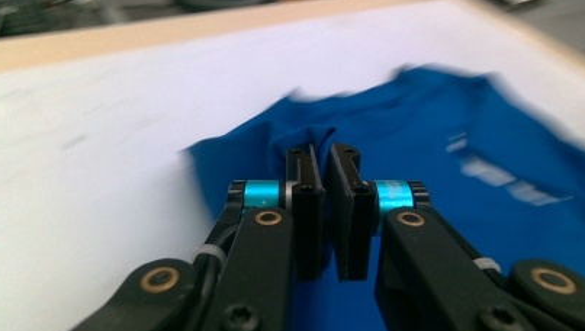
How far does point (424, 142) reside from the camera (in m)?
0.24

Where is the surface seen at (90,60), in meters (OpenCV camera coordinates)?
(-0.160, -0.084, 0.248)

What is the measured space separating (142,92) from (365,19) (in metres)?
0.26

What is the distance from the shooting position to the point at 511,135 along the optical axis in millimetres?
260

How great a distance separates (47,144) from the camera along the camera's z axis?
193 millimetres

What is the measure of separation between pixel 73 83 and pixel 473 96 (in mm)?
329

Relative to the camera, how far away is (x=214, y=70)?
26.2cm

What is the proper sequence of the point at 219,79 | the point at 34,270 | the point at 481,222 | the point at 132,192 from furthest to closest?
the point at 219,79 → the point at 481,222 → the point at 132,192 → the point at 34,270

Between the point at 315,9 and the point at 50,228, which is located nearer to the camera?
the point at 50,228

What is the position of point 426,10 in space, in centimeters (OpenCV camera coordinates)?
(17.2, -19.9, 40.4)

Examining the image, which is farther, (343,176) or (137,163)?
(137,163)

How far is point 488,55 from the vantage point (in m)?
0.35

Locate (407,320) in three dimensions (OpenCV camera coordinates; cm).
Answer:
(2.5, 3.4, 6.9)

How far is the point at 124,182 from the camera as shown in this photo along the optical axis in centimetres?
18.4

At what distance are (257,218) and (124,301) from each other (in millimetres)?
31

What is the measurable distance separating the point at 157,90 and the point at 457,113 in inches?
9.63

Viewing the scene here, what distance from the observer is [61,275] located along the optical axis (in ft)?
0.48

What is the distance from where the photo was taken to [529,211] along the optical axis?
8.54 inches

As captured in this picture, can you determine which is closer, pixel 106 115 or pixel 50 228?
pixel 50 228

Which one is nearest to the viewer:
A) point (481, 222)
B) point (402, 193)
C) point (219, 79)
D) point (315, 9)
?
point (402, 193)

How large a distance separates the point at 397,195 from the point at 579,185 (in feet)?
0.78

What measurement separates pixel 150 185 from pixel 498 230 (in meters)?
0.22

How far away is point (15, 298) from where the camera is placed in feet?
0.46
